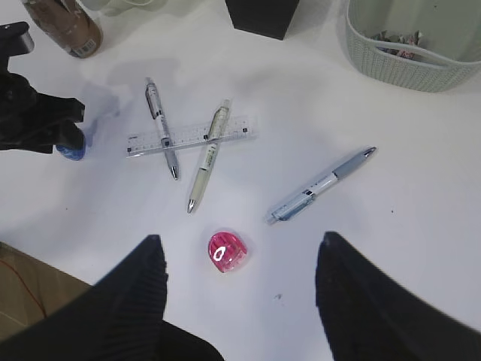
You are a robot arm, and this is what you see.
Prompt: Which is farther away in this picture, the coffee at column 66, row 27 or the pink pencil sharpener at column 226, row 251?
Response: coffee

